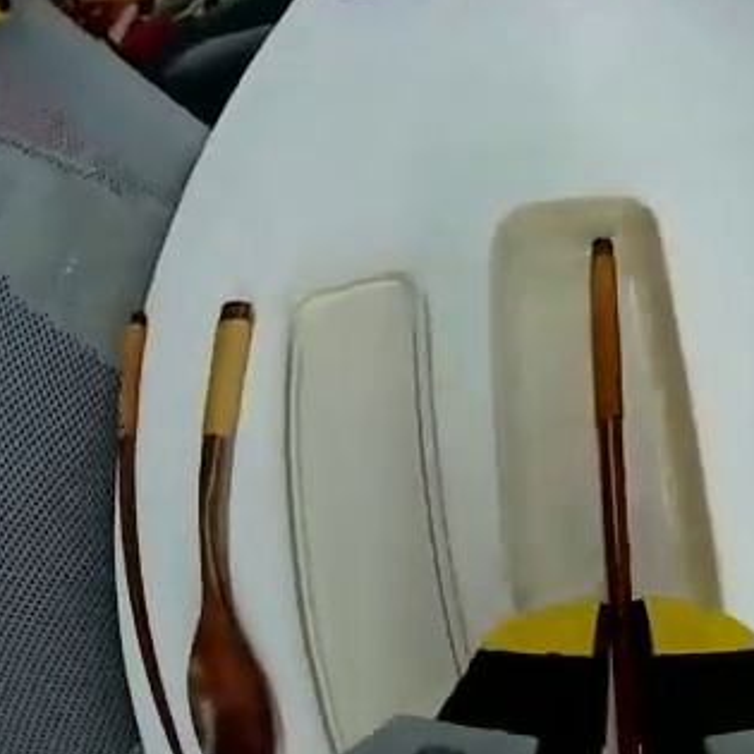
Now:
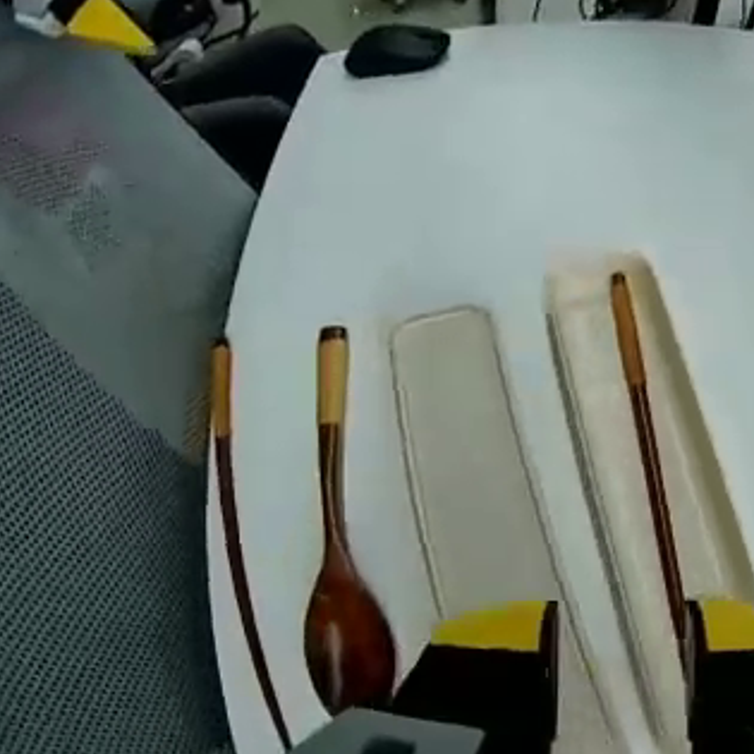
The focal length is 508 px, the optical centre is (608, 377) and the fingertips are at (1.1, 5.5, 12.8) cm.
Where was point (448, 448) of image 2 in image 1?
[341, 473]
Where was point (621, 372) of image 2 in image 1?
[588, 376]
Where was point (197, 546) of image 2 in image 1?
[107, 566]
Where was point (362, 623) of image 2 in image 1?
[241, 691]
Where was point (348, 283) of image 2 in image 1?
[282, 245]
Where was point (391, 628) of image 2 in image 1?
[272, 695]
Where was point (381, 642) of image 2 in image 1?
[262, 712]
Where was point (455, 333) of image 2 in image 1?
[370, 311]
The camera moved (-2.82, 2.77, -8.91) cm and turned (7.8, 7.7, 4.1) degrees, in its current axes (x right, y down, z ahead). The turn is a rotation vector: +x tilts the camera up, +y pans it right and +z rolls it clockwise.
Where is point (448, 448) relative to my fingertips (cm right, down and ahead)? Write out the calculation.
Same point in image 1: (341, 473)
Lens distortion: too large to triangulate
Depth ≈ 21.2 cm
Right of the camera ≈ -7.0 cm
Down from the camera ≈ 3.1 cm
Offset = (right, down, depth) - fingertips = (-7.0, 3.1, 21.2) - (1.1, 5.5, 12.8) = (-8.1, -2.4, 8.4) cm
Is that point where the fingertips would close? no
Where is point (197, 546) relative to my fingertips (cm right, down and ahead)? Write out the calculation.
Same point in image 1: (107, 566)
Lens distortion: too large to triangulate
Depth ≈ 17.7 cm
Right of the camera ≈ -20.2 cm
Down from the camera ≈ 8.4 cm
Offset = (right, down, depth) - fingertips = (-20.2, 8.4, 17.7) - (1.1, 5.5, 12.8) = (-21.3, 2.9, 4.9) cm
Is that point where the fingertips would close? no
